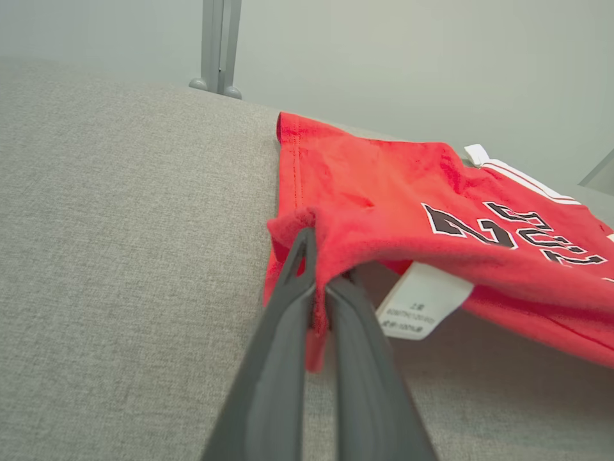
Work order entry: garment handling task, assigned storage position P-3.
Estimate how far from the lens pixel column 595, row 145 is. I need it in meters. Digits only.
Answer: 0.715
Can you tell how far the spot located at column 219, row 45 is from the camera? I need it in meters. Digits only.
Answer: 0.577
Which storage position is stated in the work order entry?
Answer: The stated storage position is P-3.
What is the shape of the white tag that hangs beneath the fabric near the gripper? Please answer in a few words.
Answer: Roughly rectangular
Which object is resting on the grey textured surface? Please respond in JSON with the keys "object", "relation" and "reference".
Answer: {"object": "red garment", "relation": "on", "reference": "grey textured surface"}
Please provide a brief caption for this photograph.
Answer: Gripper holding a red garment
